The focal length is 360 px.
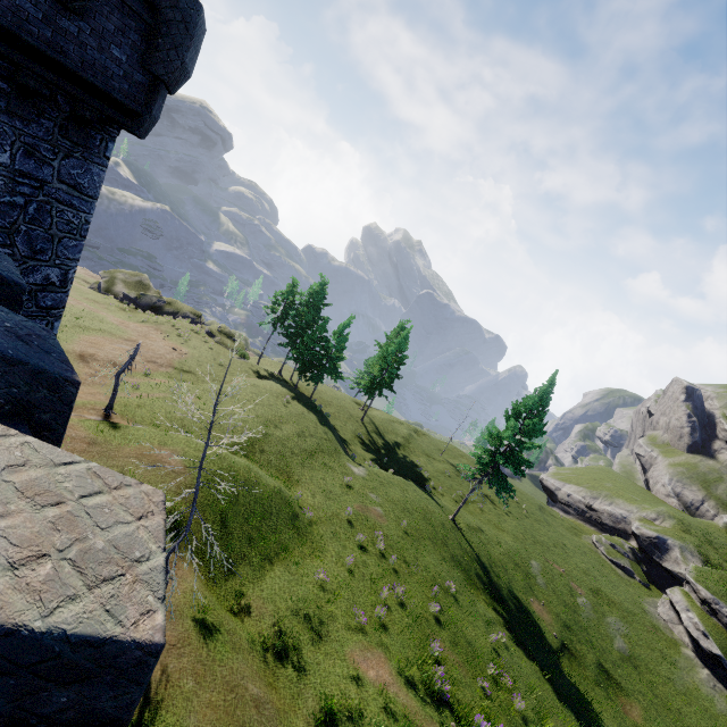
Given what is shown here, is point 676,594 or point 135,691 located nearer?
point 135,691

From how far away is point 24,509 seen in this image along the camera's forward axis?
7.04 ft

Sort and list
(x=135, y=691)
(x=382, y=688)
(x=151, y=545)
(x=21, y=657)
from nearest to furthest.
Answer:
(x=21, y=657) < (x=135, y=691) < (x=151, y=545) < (x=382, y=688)

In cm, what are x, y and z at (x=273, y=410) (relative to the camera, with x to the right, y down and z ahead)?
(-785, 410, 3158)

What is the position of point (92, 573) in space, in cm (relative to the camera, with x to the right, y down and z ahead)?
(-162, 125, 217)

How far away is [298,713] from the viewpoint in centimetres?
1179

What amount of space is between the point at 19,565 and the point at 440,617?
75.6ft

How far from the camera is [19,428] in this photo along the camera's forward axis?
146 inches

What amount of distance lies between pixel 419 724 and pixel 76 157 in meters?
20.2

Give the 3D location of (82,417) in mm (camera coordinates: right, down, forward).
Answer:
(-14357, 2755, 18562)

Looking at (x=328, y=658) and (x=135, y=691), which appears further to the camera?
(x=328, y=658)

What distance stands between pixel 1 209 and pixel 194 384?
2774 centimetres

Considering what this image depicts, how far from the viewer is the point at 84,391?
73.9 feet

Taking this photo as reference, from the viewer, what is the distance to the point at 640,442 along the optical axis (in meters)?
68.5

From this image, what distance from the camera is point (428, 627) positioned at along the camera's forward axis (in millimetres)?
18688

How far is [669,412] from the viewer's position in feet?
219

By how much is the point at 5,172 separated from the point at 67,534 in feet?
30.2

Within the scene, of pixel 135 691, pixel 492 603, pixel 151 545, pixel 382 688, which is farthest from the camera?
pixel 492 603

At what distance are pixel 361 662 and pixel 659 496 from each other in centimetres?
6381

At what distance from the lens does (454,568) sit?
26141 mm

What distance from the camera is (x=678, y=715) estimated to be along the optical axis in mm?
26359

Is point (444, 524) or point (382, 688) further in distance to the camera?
point (444, 524)

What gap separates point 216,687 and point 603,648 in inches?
1278
